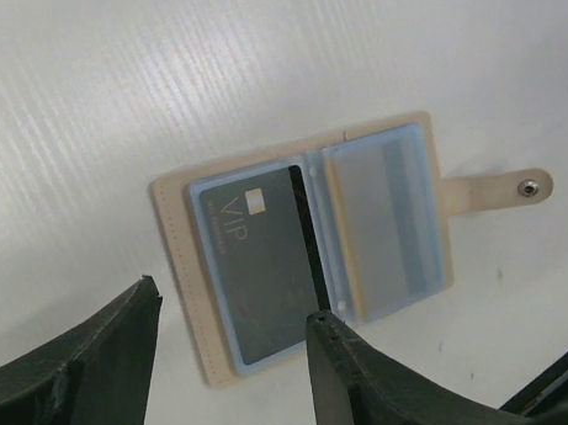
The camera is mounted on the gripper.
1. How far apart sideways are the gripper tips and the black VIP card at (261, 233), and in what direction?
11 mm to the right
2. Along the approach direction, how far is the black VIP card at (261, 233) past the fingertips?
approx. 75 mm
